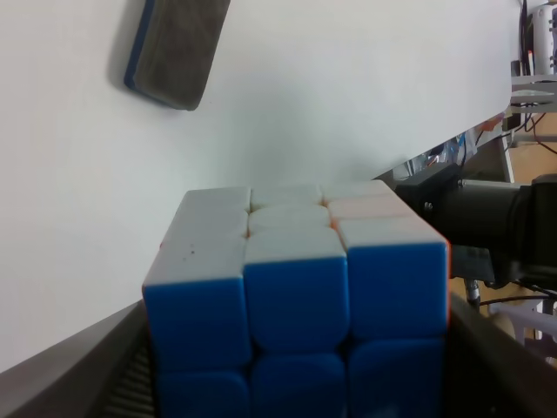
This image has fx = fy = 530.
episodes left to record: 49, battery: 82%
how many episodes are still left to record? there are 49 episodes left to record.
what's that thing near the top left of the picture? it's a dark, rounded rectangular block that looks like a whiteboard eraser.
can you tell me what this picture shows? a puzzle cube with blue and whitish faces is up close over a white tabletop, with a dark block at the top left and black equipment and cables on the right.
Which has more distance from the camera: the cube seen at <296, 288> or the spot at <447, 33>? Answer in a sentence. The spot at <447, 33> is the more distant one.
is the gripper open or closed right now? it's hard to tell, since the cube at the bottom hides most of the gripper.
